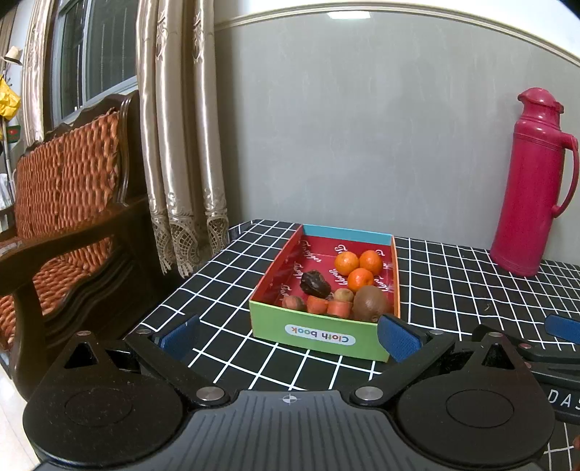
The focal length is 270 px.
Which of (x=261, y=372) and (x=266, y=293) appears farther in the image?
(x=266, y=293)

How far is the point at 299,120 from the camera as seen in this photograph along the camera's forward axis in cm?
58.9

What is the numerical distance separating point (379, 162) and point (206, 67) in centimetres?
47.0

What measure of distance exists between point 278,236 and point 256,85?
387 millimetres

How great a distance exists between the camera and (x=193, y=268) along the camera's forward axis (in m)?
0.689

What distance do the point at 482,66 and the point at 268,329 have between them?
0.671 meters

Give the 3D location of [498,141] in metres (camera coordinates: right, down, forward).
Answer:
(0.469, -0.243, 0.428)

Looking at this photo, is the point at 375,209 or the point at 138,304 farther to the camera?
the point at 138,304

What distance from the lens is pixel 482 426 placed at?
0.039 m

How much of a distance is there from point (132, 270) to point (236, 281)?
45.4 centimetres

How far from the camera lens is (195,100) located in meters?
0.555

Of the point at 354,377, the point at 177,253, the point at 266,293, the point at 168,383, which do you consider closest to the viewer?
the point at 168,383

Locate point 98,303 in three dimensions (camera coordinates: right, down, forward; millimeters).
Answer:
(-510, 142, 582)

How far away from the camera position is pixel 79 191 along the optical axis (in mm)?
717

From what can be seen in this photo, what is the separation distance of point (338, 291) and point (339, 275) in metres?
0.078

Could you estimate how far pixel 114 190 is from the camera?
2.132 ft

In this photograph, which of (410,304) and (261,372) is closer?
(261,372)

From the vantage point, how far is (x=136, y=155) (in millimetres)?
649

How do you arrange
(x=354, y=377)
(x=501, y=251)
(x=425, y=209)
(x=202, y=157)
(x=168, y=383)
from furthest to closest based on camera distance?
(x=202, y=157)
(x=425, y=209)
(x=501, y=251)
(x=354, y=377)
(x=168, y=383)

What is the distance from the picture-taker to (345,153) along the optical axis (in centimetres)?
58.5

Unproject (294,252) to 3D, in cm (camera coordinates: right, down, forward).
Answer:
(1.0, 0.4, 46.2)

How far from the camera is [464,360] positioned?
0.074 metres

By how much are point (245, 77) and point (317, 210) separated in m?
0.397
